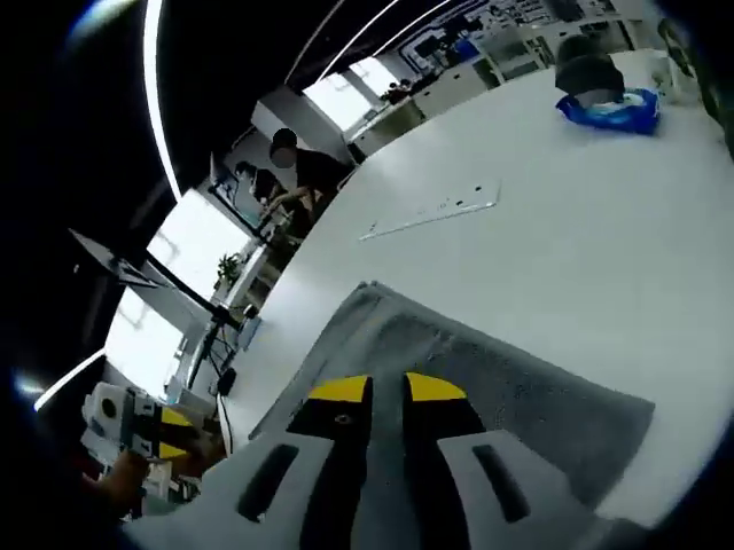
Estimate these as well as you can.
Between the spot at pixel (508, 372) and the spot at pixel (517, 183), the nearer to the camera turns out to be the spot at pixel (508, 372).
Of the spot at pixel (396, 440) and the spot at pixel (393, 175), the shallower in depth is the spot at pixel (396, 440).
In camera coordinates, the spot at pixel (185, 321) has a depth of 321.0 cm.
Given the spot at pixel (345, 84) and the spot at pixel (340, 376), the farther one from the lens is the spot at pixel (345, 84).
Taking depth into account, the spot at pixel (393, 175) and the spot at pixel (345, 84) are 612.7 cm apart.
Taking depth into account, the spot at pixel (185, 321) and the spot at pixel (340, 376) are 459.8 cm apart.
